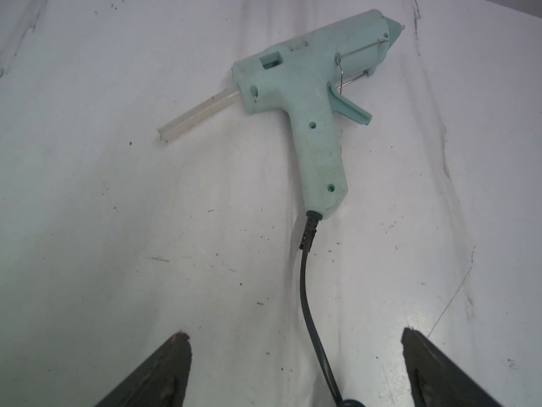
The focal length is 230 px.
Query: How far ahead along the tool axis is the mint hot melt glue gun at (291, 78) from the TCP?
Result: approx. 0.139 m
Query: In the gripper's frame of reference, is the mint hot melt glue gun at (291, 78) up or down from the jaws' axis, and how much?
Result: up 0.090 m
